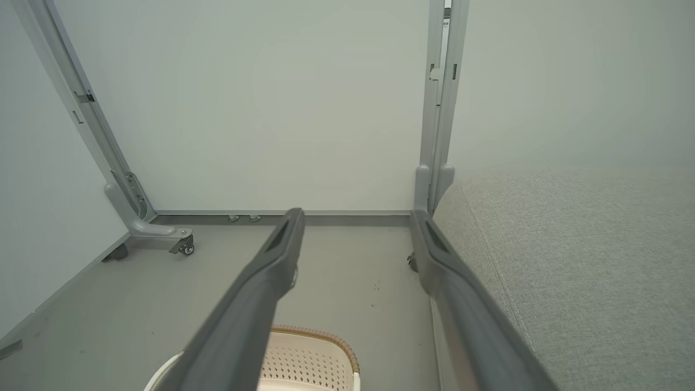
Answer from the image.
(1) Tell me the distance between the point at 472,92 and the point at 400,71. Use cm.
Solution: roughly 18.9 cm
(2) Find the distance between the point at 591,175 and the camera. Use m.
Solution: Estimated at 0.417 m.
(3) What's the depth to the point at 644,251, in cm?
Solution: I'd estimate 26.8 cm.
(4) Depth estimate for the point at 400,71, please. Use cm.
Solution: Approximately 66.3 cm.
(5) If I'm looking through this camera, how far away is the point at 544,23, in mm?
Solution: Somewhere near 569 mm.
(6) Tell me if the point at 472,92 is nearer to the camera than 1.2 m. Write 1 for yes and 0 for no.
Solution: 1
